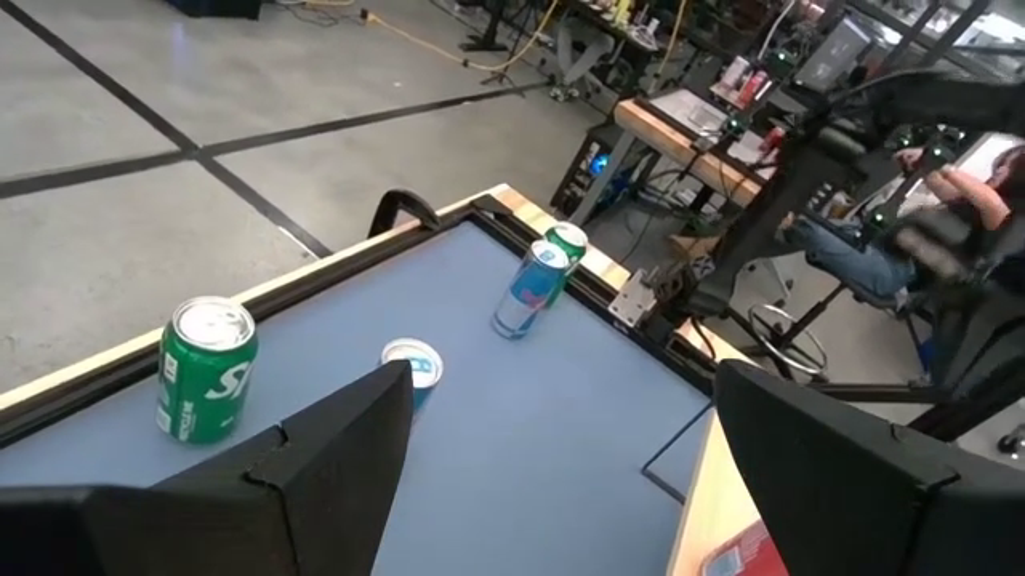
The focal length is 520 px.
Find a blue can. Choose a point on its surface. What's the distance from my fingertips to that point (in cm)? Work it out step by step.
Where the fingertips would meet: at (566, 382), depth ≈ 11.0 cm
Blue can: at (542, 271), depth ≈ 64.7 cm
Ahead = object depth - fingertip depth = 64.7 - 11.0 = 53.7 cm
Right of the fingertips ≈ 2.0 cm
Down from the fingertips ≈ -4.5 cm
Distance = √(ahead² + right² + down²) = √(53.7² + 2.0² + (-4.5)²) = 53.9 cm
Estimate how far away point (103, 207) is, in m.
1.545
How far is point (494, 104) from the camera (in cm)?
345.0
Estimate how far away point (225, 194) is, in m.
1.802
